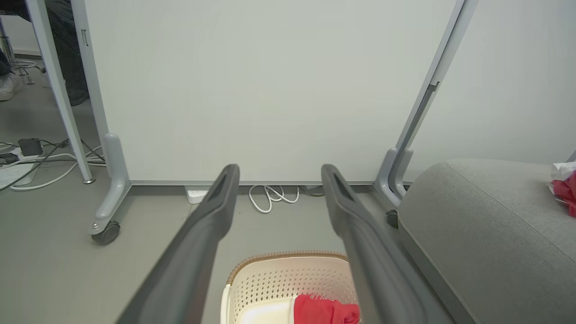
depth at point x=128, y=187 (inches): 27.3
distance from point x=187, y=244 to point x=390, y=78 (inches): 30.7
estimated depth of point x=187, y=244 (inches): 2.6
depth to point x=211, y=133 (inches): 26.6
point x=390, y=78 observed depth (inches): 27.5
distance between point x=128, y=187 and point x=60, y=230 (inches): 8.0
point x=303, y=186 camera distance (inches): 37.2
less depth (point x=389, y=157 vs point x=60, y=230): point x=60, y=230
